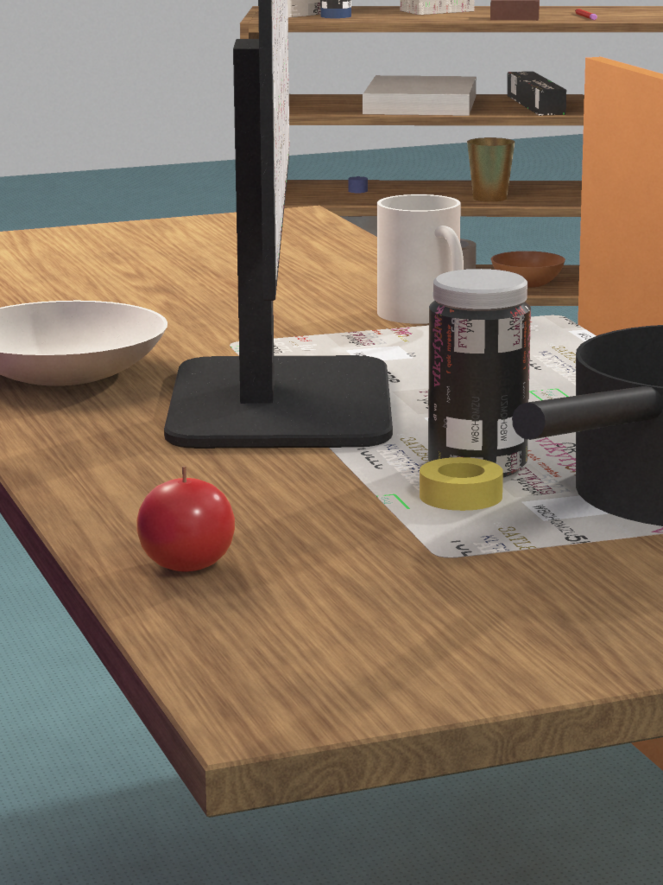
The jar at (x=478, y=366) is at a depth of 4.9ft.
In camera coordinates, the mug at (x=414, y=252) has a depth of 6.3ft.
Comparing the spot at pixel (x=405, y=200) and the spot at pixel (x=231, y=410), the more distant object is the spot at pixel (x=405, y=200).
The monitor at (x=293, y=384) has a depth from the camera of 5.7ft.
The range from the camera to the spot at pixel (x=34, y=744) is 8.6ft.
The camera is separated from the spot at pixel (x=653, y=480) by 4.7ft.
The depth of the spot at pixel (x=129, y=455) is 5.2ft.
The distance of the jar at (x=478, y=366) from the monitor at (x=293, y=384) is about 0.9ft.
